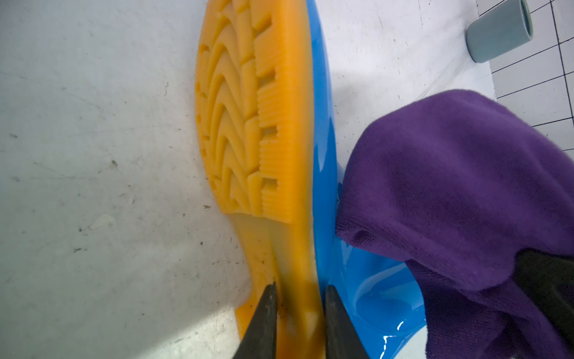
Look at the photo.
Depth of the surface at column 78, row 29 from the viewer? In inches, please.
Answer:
About 3.9 in
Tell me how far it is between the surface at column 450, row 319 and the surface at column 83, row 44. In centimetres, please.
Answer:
About 22.5 cm
